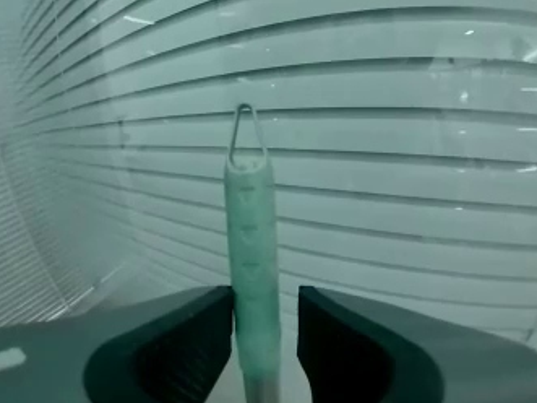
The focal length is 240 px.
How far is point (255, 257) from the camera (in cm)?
9.5
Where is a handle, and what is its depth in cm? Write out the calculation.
Location: (252, 233)
Endpoints: (228, 241), (277, 239)
Size in pixels = √((277 - 228)² + (241 - 239)²) = 49 px
Physical size ≈ 2.0 cm
Depth = focal length · physical size / size in pixels = 240 · 2.0 / 49 = 9.8 cm
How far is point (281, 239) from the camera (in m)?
0.15
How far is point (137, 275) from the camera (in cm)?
27.1
